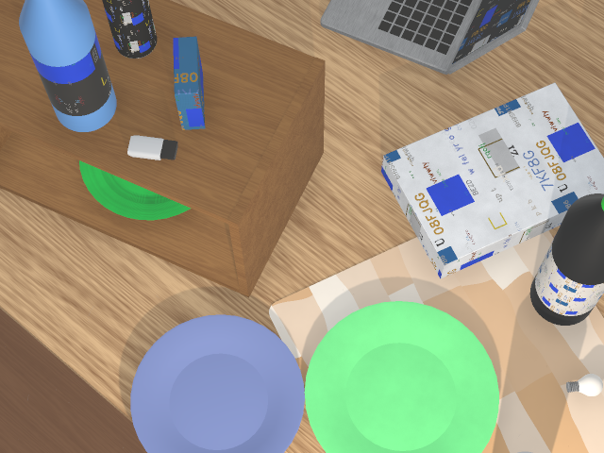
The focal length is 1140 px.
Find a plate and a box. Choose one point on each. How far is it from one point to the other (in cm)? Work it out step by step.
Plate: at (401, 383), depth ~ 150.3 cm
Box: at (494, 178), depth ~ 156.8 cm
Difference in the image plane ~ 30.5 cm
Depth difference = 156.8 - 150.3 = 6.5 cm
Distance = sqrt(difference in the image plane**2 + depth difference**2) = sqrt(30.5**2 + 6.5**2) = 31.2 cm
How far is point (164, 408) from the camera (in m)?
1.492
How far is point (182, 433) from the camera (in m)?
1.481
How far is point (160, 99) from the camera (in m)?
1.400
